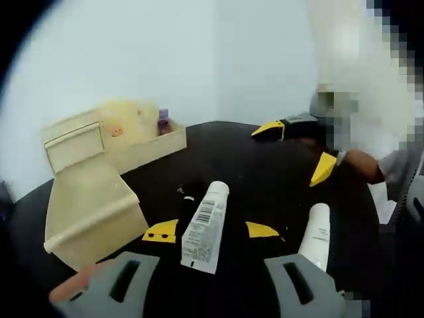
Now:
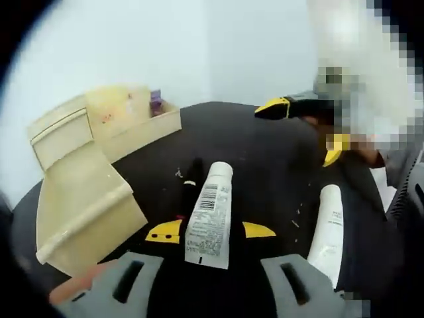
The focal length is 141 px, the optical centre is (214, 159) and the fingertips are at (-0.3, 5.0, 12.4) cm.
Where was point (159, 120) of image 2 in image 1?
[166, 138]
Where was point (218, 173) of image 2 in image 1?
[216, 191]
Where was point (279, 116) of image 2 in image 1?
[274, 138]
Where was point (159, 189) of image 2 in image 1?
[161, 201]
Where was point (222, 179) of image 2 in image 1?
[219, 196]
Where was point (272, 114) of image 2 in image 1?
[268, 137]
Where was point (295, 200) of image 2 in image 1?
[285, 217]
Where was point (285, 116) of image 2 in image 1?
[280, 139]
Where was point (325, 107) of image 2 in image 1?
[316, 127]
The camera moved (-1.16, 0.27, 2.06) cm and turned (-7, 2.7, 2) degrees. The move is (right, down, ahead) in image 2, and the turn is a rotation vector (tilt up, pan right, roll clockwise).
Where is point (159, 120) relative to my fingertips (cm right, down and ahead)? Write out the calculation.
In image 1: (166, 138)
Lens distortion: small
Without the rotation = (166, 138) rotated by (7, -2.7, -2) degrees = (156, 121)
Parallax in x = 156 - 159 = -3 px, too small to triangulate
Depth ≈ 28.8 cm
Right of the camera ≈ -12.1 cm
Down from the camera ≈ -8.7 cm
From the fingertips = (right, down, depth) - fingertips = (-12.1, -8.7, 28.8) - (-0.3, 5.0, 12.4) = (-11.8, -13.7, 16.4) cm
Between the fingers? no
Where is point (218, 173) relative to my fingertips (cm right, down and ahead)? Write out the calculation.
In image 1: (216, 191)
Lens distortion: small
Without the rotation = (216, 191) rotated by (7, -2.7, -2) degrees = (210, 173)
Parallax in x = 210 - 218 = -8 px, too small to triangulate
Depth ≈ 14.6 cm
Right of the camera = (x - centre x) · depth / focal length = (218 - 214) · 14.6 / 141 = 0.4 cm
Down from the camera = (y - centre y) · depth / focal length = (173 - 159) · 14.6 / 141 = 1.4 cm
From the fingertips = (right, down, depth) - fingertips = (0.4, 1.4, 14.6) - (-0.3, 5.0, 12.4) = (0.7, -3.6, 2.2) cm
Between the fingers? no
